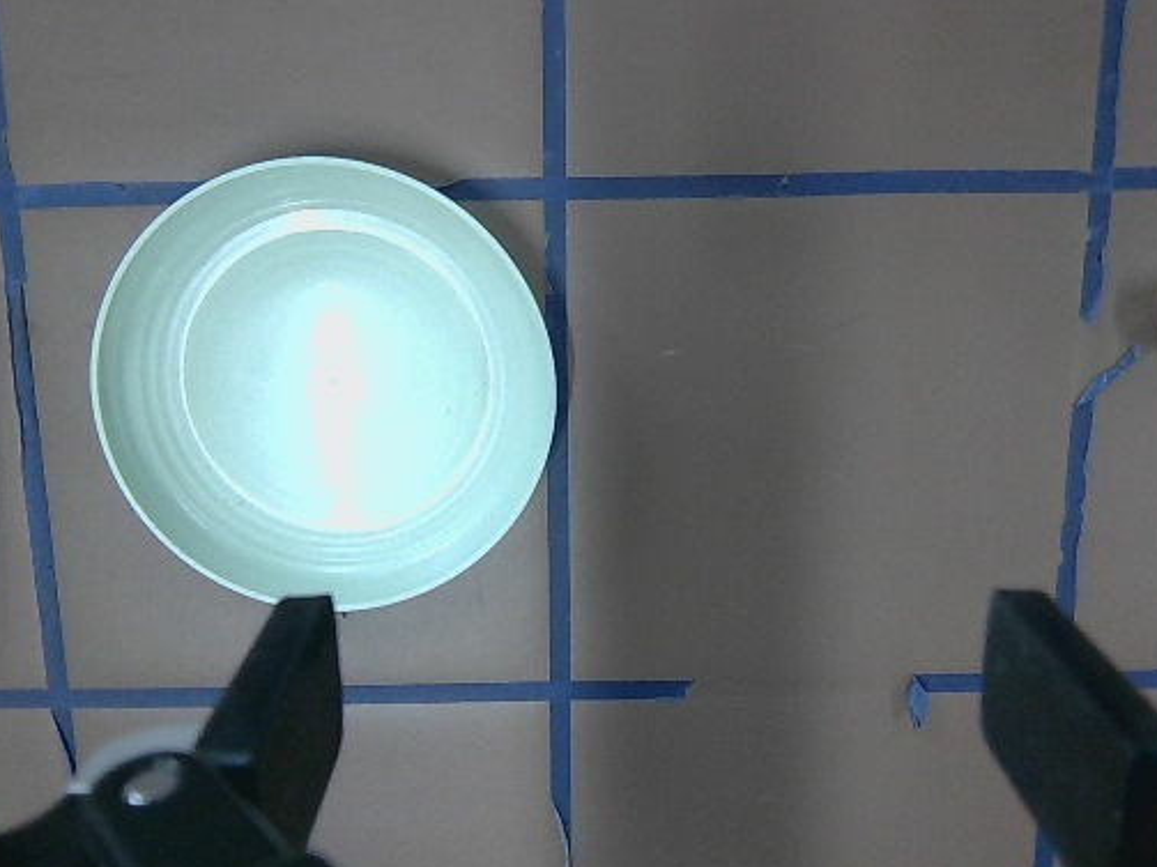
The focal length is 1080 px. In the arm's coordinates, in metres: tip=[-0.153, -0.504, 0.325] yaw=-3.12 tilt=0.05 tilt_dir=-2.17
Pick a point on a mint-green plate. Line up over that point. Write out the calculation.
Mint-green plate: at (320, 373)
Spot straight below the gripper: (603, 327)
Error right in the picture ~ -0.124 m
Error up in the picture ~ -0.017 m
Picture right, in the arm's axes = (cos(yaw), sin(yaw)) = (cos(-3.12), sin(-3.12)) = (-1.000, -0.022)
Picture up, in the arm's axes = (-sin(yaw), cos(yaw)) = (0.022, -1.000)
Move = error right * picture right + error up * picture up = -0.124 * (-1.000, -0.022) + (-0.017) * (0.022, -1.000) = (0.124, 0.020) m
Target = tip + move = (-0.153, -0.504) + (0.124, 0.020) = (-0.029, -0.484) m
Length of the move = sqrt(0.124**2 + 0.020**2) = 0.126 m
Lined up to begin with (within 0.02 m)? 0.126 >= 0.02, so no
